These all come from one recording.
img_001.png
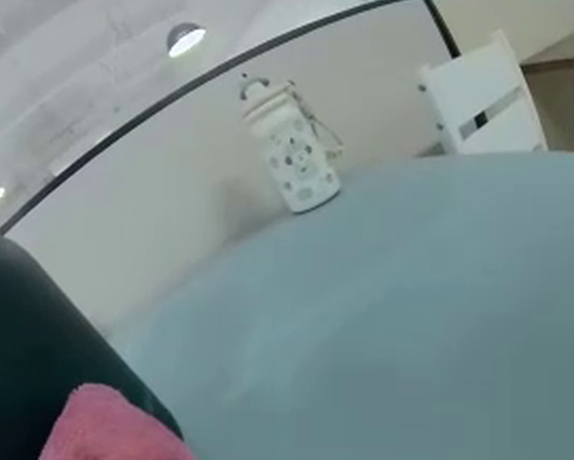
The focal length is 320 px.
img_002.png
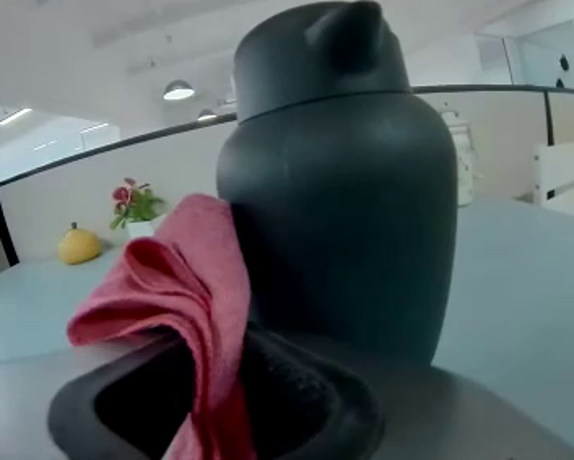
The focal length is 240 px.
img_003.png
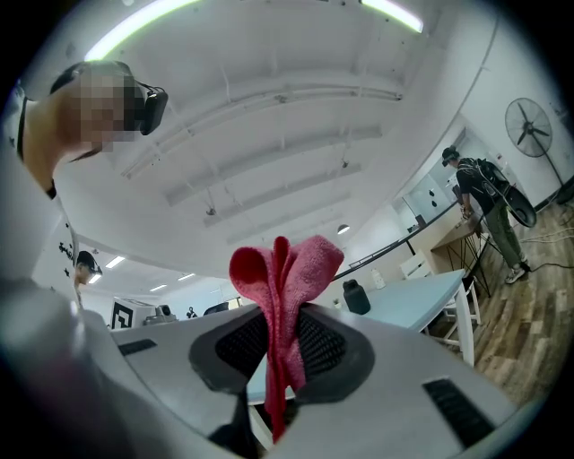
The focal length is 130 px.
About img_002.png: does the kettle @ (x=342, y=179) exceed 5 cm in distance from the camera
yes
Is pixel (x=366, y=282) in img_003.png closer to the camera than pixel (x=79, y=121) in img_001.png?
yes
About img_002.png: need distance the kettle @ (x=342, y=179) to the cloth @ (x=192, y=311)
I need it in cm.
7.5
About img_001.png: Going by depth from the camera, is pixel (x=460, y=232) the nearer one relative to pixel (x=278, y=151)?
yes
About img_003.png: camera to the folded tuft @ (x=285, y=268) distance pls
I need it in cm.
10.0
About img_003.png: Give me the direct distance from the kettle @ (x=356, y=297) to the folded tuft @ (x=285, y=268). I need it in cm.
81.9
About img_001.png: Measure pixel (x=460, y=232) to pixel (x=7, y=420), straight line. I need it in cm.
29.6
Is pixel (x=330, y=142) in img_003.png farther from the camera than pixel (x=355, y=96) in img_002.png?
yes
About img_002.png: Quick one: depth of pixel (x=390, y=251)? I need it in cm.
10.0
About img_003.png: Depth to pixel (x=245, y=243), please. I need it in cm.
514.1
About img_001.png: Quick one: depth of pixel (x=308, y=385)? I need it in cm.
16.8
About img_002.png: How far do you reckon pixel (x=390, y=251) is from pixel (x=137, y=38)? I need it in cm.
482.4
